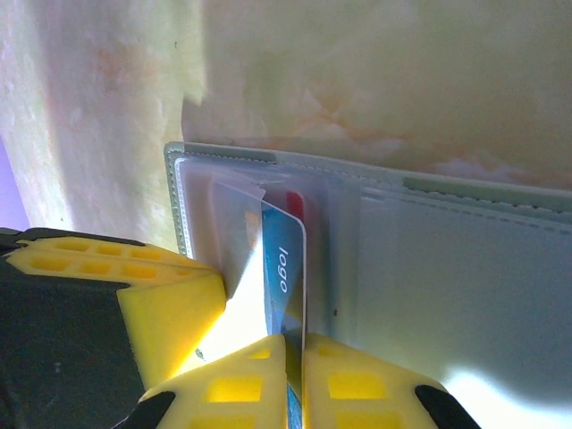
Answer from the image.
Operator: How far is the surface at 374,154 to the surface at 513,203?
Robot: ~31 mm
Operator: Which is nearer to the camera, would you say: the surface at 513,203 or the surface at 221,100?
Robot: the surface at 513,203
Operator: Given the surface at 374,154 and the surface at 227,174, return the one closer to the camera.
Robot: the surface at 374,154
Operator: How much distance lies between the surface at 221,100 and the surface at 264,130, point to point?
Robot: ~22 mm
